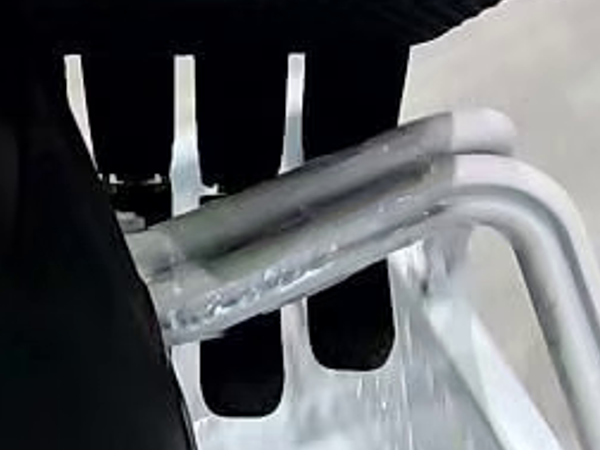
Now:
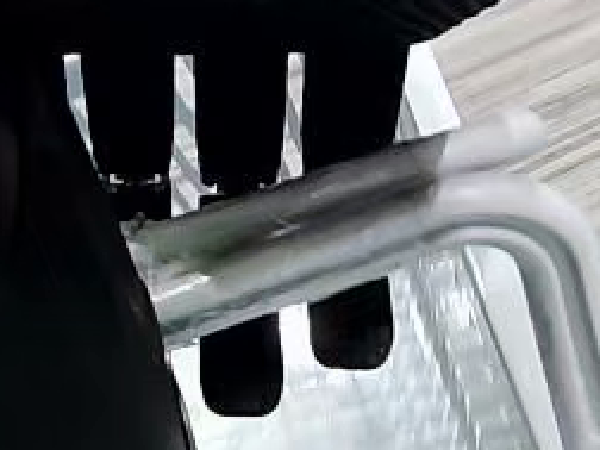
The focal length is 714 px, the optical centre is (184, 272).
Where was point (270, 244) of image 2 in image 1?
moved
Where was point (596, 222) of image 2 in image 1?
hidden
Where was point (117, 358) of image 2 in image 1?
on the gripper
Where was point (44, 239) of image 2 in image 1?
on the gripper
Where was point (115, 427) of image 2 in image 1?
on the gripper
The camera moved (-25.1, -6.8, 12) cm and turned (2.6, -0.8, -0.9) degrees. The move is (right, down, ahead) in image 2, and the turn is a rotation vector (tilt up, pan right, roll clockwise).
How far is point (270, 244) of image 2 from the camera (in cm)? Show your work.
In image 1: it moved, so can't triangulate
Estimated depth ≈ 9.2 cm
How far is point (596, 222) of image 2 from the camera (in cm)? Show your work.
In image 1: hidden, so can't triangulate
Estimated depth ≈ 91.5 cm
